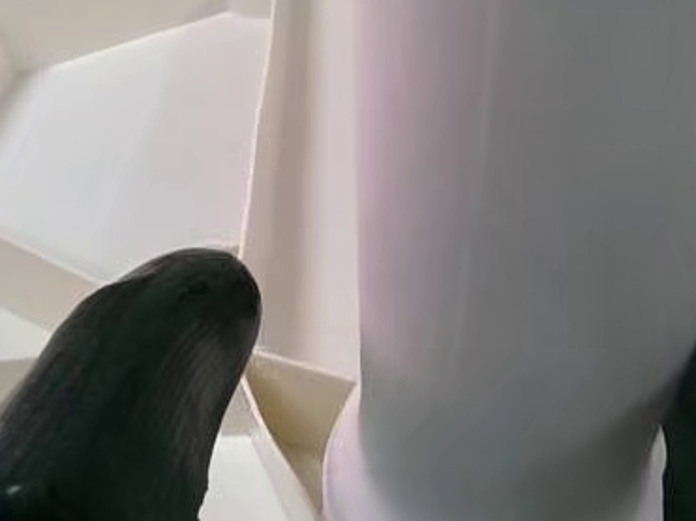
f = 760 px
1. Not the pixel distance, the real one: how far is the spot at (x=524, y=373) from the spot at (x=145, y=328) in m? Roughly is fine. Number only.
0.04
2. Checking: how far is the spot at (x=526, y=334) from my camera right now in m? Roughly is fine. Number only.
0.07
3. At what distance from the camera does the spot at (x=550, y=401) appear in m? Roughly is fine. Number only.
0.07
